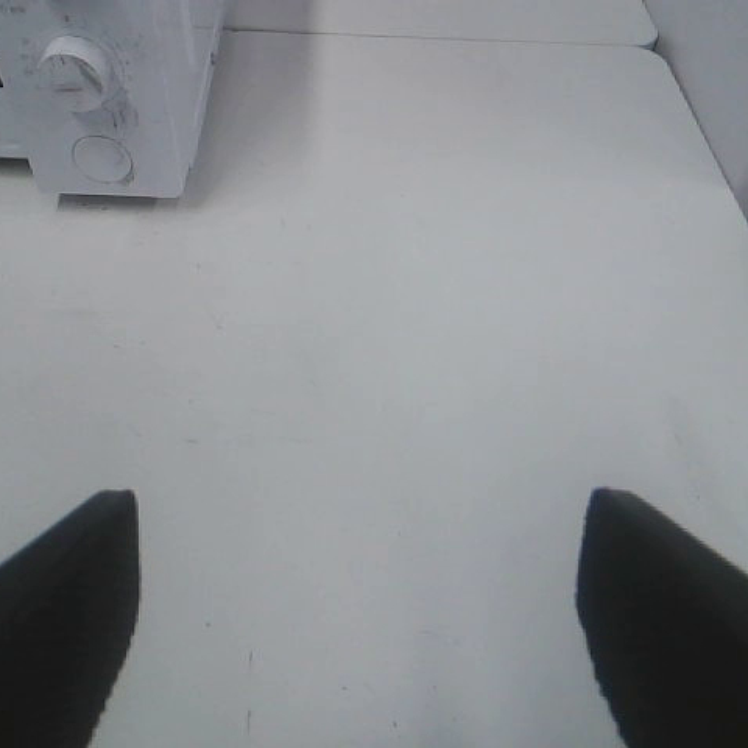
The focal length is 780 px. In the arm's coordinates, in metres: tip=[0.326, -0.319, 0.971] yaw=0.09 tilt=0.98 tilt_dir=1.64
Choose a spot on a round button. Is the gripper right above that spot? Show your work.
Round button: pixel (102, 156)
Spot straight below the gripper: below the picture
Gap right in the picture: about -0.147 m
Gap up in the picture: about 0.333 m
Picture right, in the arm's axes = (cos(yaw), sin(yaw)) = (cos(0.09), sin(0.09)) = (0.996, 0.090)
Picture up, in the arm's axes = (-sin(yaw), cos(yaw)) = (-0.090, 0.996)
Move = gap right * picture right + gap up * picture up = -0.147 * (0.996, 0.090) + 0.333 * (-0.090, 0.996) = (-0.176, 0.318) m
Target = tip + move = (0.326, -0.319) + (-0.176, 0.318) = (0.150, -0.001) m
Distance to move = sqrt((-0.176)^2 + 0.318^2) = 0.363 m
Lined up (within 0.02 m)? 0.363 >= 0.02, so no
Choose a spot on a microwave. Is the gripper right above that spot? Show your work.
Microwave: pixel (88, 89)
Spot straight below the gripper: below the picture
Gap right in the picture: about -0.140 m
Gap up in the picture: about 0.322 m
Picture right, in the arm's axes = (cos(yaw), sin(yaw)) = (cos(0.09), sin(0.09)) = (0.996, 0.090)
Picture up, in the arm's axes = (-sin(yaw), cos(yaw)) = (-0.090, 0.996)
Move = gap right * picture right + gap up * picture up = -0.140 * (0.996, 0.090) + 0.322 * (-0.090, 0.996) = (-0.168, 0.308) m
Target = tip + move = (0.326, -0.319) + (-0.168, 0.308) = (0.158, -0.011) m
Distance to move = sqrt((-0.168)^2 + 0.308^2) = 0.351 m
Lined up (within 0.02 m)? 0.351 >= 0.02, so no
